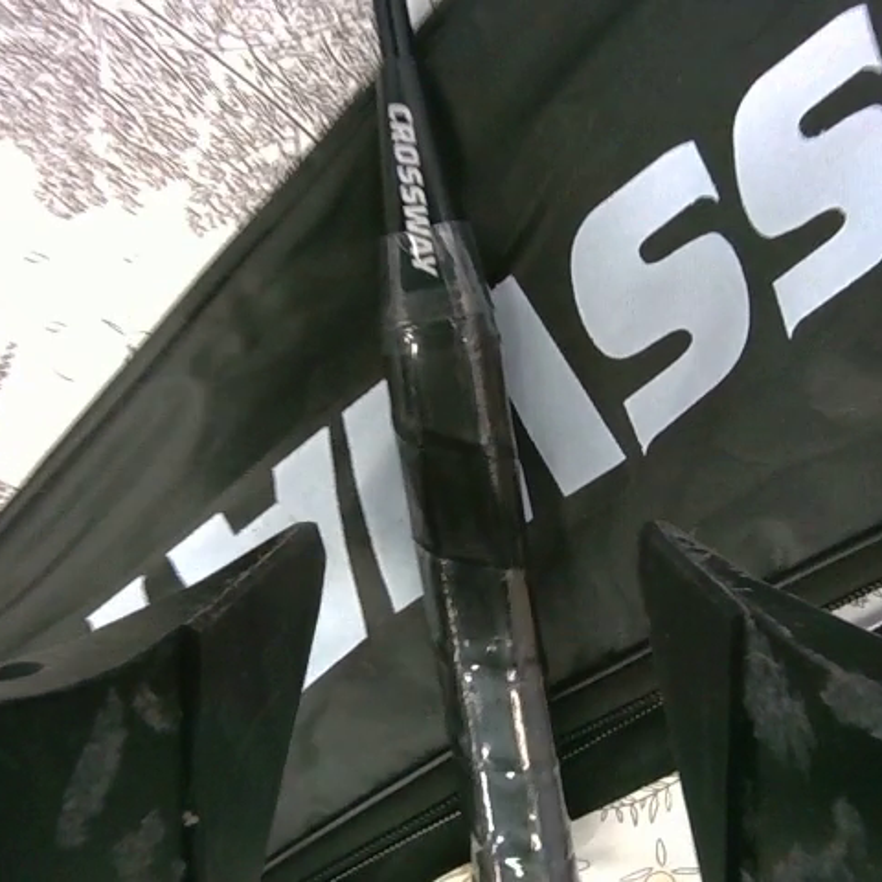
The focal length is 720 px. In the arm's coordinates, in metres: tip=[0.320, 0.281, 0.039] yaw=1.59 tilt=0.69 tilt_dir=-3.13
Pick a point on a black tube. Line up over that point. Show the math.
Black tube: pixel (449, 403)
Where the gripper would land: (474, 542)
Error right in the image: about -0.004 m
Error up in the image: about 0.029 m
Image right, in the arm's axes = (cos(yaw), sin(yaw)) = (cos(1.59), sin(1.59)) = (-0.019, 1.000)
Image up, in the arm's axes = (-sin(yaw), cos(yaw)) = (-1.000, -0.019)
Move = error right * image right + error up * image up = -0.004 * (-0.019, 1.000) + 0.029 * (-1.000, -0.019) = (-0.029, -0.005) m
Target = tip + move = (0.320, 0.281) + (-0.029, -0.005) = (0.291, 0.276) m
Distance to move = sqrt((-0.029)^2 + (-0.005)^2) = 0.029 m
Lined up to begin with (within 0.02 m)? 0.029 >= 0.02, so no
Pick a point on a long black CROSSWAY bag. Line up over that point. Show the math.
Long black CROSSWAY bag: pixel (767, 225)
Where the gripper would land: (474, 542)
Error right in the image: about 0.063 m
Error up in the image: about 0.065 m
Image right, in the arm's axes = (cos(yaw), sin(yaw)) = (cos(1.59), sin(1.59)) = (-0.019, 1.000)
Image up, in the arm's axes = (-sin(yaw), cos(yaw)) = (-1.000, -0.019)
Move = error right * image right + error up * image up = 0.063 * (-0.019, 1.000) + 0.065 * (-1.000, -0.019) = (-0.066, 0.062) m
Target = tip + move = (0.320, 0.281) + (-0.066, 0.062) = (0.254, 0.343) m
Distance to move = sqrt((-0.066)^2 + 0.062^2) = 0.091 m
Lined up to begin with (within 0.02 m)? 0.091 >= 0.02, so no
